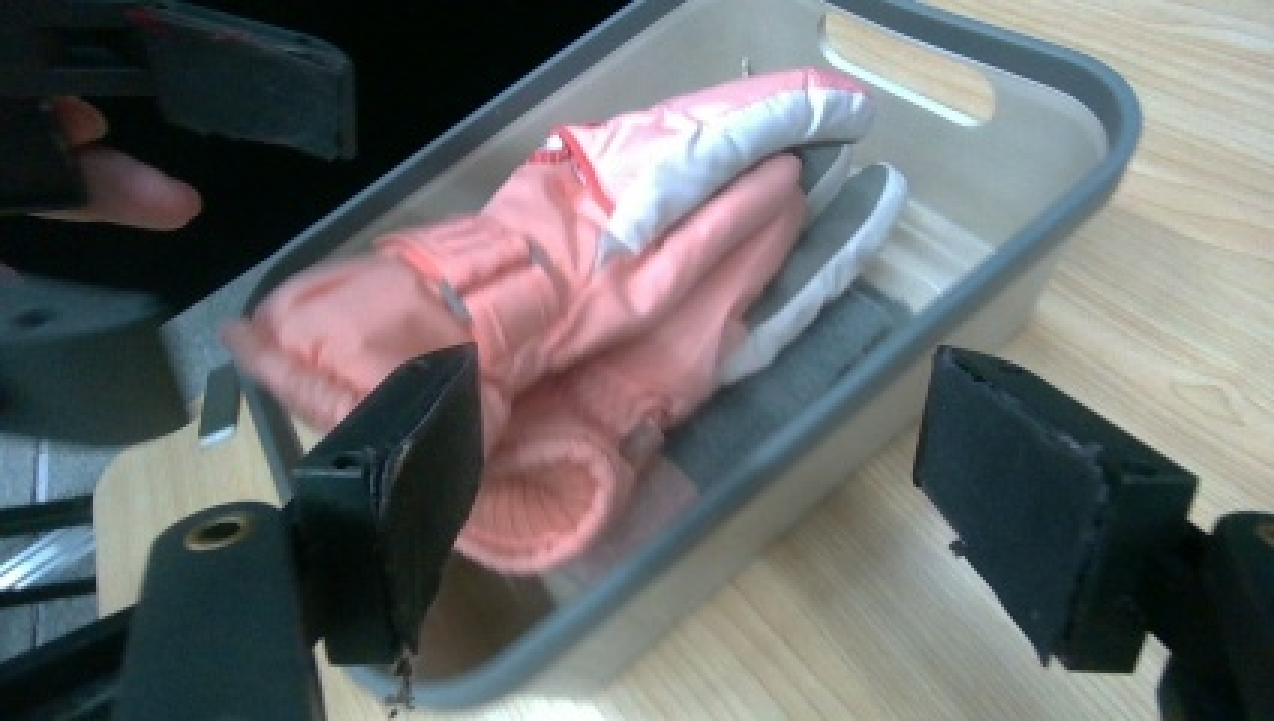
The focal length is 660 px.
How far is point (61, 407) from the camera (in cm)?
8.4
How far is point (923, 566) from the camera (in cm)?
21.4
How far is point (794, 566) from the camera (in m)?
0.226
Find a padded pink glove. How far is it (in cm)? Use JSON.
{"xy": [542, 277], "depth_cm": 15.8}
